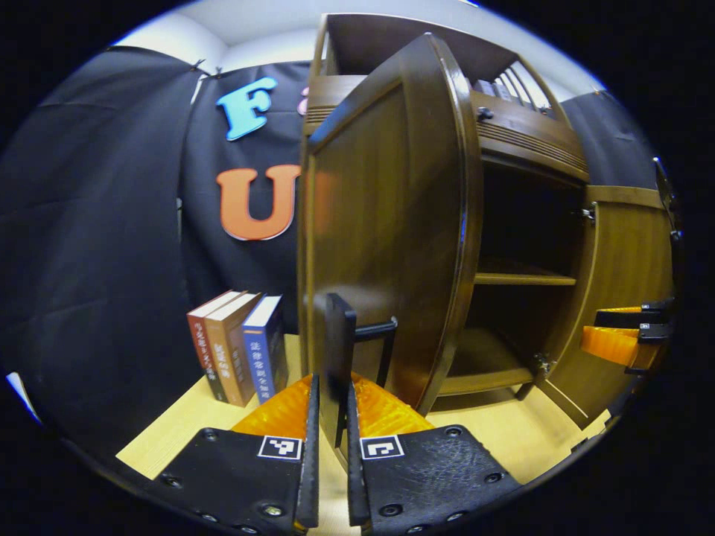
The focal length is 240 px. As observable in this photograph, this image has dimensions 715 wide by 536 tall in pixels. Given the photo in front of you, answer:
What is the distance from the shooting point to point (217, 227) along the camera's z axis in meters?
0.688

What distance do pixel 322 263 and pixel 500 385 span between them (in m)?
0.496

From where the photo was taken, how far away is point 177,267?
0.625 m

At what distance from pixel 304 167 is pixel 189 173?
2.042 feet

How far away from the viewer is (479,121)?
25.9 cm

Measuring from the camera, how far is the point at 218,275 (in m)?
0.736

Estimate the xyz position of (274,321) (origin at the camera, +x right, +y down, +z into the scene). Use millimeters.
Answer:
(-158, 118, 427)

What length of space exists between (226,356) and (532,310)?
2.330ft

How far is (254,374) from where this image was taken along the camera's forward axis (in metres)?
0.378

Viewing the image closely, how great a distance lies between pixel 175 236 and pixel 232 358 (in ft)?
1.748

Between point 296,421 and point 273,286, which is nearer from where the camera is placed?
point 296,421

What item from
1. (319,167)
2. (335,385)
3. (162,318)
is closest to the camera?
(335,385)

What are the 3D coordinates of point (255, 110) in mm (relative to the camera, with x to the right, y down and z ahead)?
(-340, -636, 607)

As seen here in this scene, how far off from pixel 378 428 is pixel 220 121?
99.4 cm

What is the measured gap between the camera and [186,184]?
24.24 inches

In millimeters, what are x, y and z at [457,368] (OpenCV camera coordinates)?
(244, 267, 487)

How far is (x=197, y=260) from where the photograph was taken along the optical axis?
0.712 meters

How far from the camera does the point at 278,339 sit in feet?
1.529

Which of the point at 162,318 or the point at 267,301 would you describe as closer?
the point at 267,301

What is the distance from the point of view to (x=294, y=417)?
0.085m

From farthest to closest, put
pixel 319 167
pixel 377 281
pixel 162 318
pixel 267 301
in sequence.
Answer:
pixel 162 318, pixel 267 301, pixel 319 167, pixel 377 281

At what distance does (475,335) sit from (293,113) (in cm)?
99.6

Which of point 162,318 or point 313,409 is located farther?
point 162,318
